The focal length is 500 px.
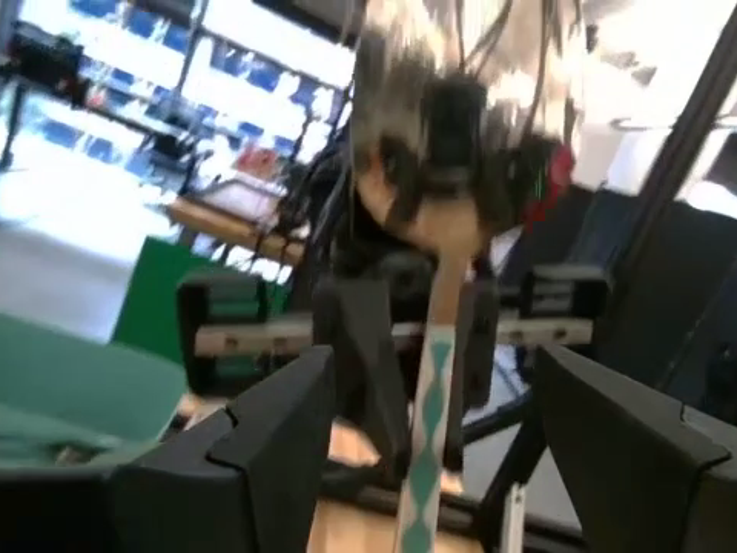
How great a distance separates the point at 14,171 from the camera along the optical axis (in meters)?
4.05

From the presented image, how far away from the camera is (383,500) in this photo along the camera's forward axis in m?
0.69

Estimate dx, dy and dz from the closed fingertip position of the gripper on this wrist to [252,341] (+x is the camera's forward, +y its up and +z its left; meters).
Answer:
(0.098, -0.007, 0.063)

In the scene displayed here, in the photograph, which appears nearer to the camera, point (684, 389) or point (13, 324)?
point (13, 324)

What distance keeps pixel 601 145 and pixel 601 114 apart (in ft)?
0.95

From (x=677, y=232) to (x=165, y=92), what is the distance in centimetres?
397.0

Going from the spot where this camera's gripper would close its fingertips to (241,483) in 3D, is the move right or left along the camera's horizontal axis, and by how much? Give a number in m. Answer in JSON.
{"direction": "left", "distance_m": 0.030}

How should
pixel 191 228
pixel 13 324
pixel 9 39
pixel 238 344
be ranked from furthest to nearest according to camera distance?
pixel 9 39 > pixel 191 228 > pixel 13 324 > pixel 238 344

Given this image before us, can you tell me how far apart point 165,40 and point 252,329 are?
15.198ft

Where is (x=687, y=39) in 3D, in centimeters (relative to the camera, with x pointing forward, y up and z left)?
(404.4, 199.5, -267.7)

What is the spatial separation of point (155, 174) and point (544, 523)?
4.27 meters

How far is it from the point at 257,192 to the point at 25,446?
80.18 inches

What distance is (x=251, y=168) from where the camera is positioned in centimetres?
251.6

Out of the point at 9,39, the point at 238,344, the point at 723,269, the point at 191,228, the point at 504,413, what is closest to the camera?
the point at 238,344

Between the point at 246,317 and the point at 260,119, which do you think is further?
the point at 260,119

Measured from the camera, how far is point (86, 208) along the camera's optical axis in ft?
13.28

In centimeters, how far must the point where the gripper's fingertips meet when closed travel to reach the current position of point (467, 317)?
8.3

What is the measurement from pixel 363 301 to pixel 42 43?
4787mm

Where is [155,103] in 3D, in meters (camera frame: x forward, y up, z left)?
(4.181, 1.427, 1.754)

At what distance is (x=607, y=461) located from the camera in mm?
76

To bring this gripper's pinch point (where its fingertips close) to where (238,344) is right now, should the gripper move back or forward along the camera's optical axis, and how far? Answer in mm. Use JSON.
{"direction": "forward", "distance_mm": 98}

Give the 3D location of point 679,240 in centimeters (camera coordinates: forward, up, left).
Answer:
(286.4, 21.5, -185.0)

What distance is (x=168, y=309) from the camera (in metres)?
1.89

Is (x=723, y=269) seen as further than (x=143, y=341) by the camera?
Yes

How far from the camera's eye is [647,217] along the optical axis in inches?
23.75

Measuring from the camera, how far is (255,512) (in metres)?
0.06

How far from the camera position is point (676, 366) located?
108.40 inches
